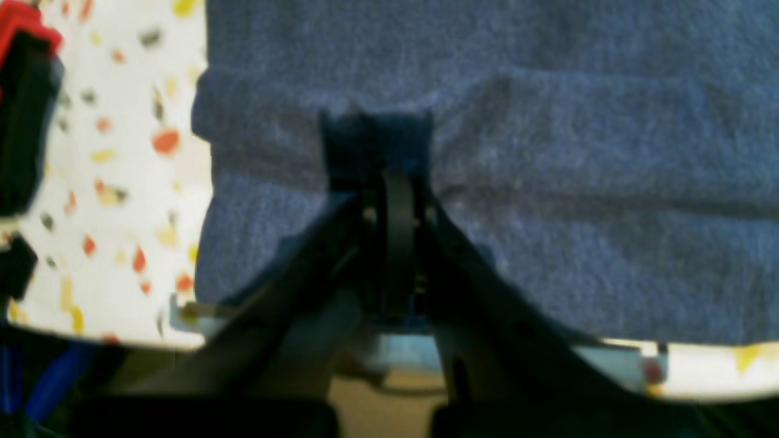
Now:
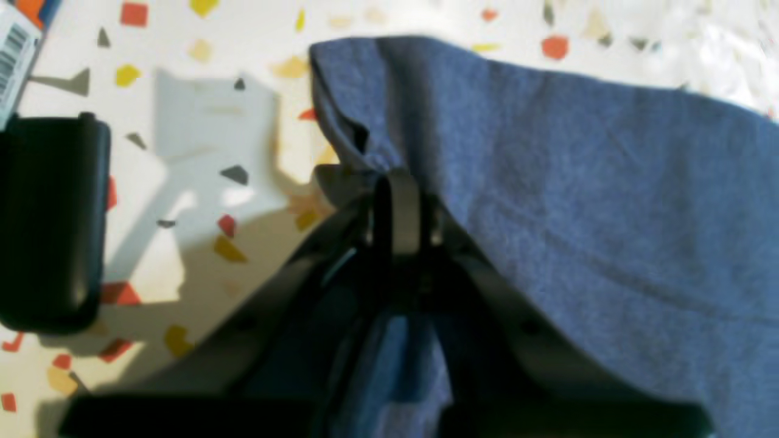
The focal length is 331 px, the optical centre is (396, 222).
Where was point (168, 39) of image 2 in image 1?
out of view
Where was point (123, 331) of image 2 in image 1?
out of view
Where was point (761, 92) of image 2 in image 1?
out of view
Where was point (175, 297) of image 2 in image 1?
out of view
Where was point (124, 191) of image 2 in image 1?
out of view
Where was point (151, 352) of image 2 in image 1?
out of view
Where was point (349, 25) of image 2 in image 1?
out of view
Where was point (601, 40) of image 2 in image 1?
out of view
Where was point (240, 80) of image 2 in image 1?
out of view
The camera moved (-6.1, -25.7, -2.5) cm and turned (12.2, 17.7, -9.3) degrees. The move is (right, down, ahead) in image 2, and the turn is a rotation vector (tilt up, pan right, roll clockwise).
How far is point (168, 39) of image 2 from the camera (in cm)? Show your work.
Match in image 1: out of view, so can't triangulate
Estimated depth ≈ 13.8 cm
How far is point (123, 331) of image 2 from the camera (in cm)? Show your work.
Match in image 1: out of view, so can't triangulate
Estimated depth ≈ 12.6 cm
